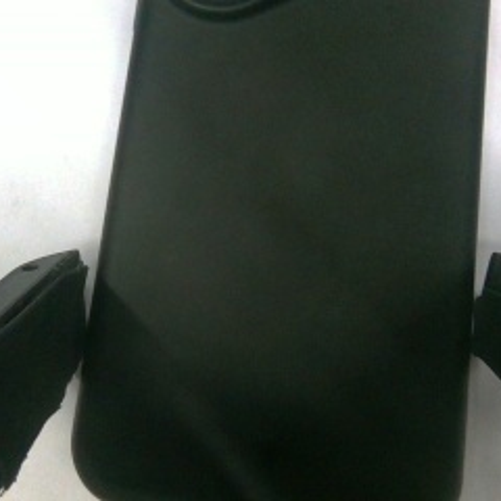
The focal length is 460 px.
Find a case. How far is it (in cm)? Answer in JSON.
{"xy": [293, 251], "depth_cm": 8.4}
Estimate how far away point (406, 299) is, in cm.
8.3
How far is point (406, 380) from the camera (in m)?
0.081
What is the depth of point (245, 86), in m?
0.087
